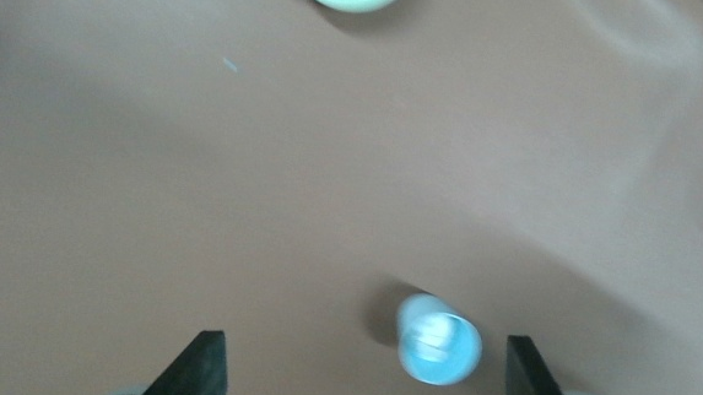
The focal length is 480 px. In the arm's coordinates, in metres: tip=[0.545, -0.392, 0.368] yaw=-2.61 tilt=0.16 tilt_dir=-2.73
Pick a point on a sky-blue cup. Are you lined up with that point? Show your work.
Sky-blue cup: at (439, 346)
Going straight down, the gripper lands at: (334, 203)
Gap right in the picture ≈ 0.102 m
Gap up in the picture ≈ -0.147 m
Picture right, in the arm's axes = (cos(yaw), sin(yaw)) = (cos(-2.61), sin(-2.61)) = (-0.862, -0.507)
Picture up, in the arm's axes = (-sin(yaw), cos(yaw)) = (0.507, -0.862)
Move = gap right × picture right + gap up × picture up = 0.102 × (-0.862, -0.507) + (-0.147) × (0.507, -0.862) = (-0.162, 0.075) m
New position = tip + move = (0.545, -0.392) + (-0.162, 0.075) = (0.383, -0.317) m
Distance to move = √((-0.162)² + 0.075²) = 0.179 m
Lined up (within 0.02 m)? 0.179 ≥ 0.02, so no
